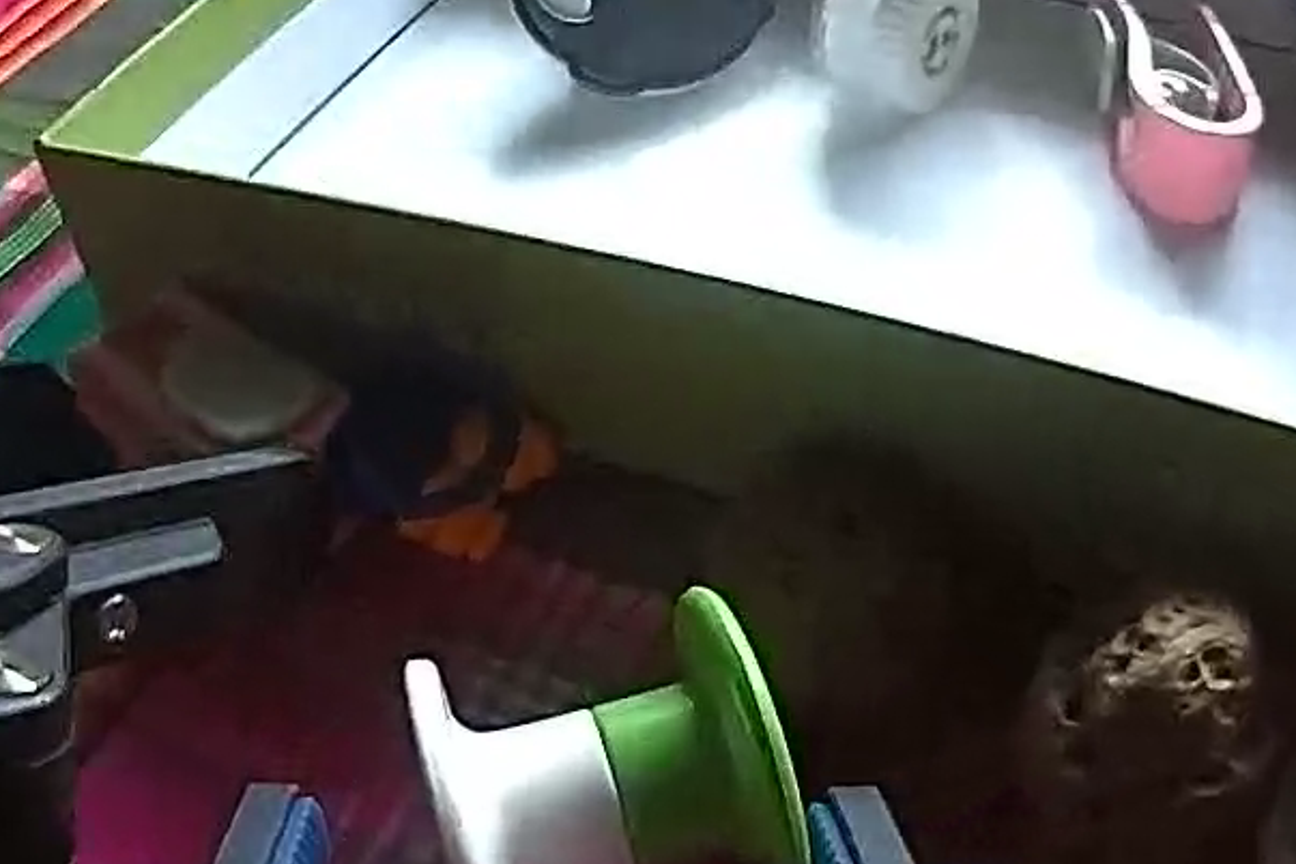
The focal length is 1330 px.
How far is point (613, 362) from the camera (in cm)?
15.2
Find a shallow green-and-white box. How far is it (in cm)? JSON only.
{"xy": [265, 130], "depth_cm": 21.9}
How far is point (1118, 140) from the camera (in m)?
0.20
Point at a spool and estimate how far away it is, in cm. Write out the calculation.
Position in the image: (587, 798)
Edges: (441, 840), (786, 750)
Size in the image = √((786 - 441)² + (840 - 750)²) = 357 px
Actual size ≈ 2.9 cm
Depth = focal length · actual size / size in the image = 1330 · 2.9 / 357 = 10.8 cm
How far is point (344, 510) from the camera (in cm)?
15.6
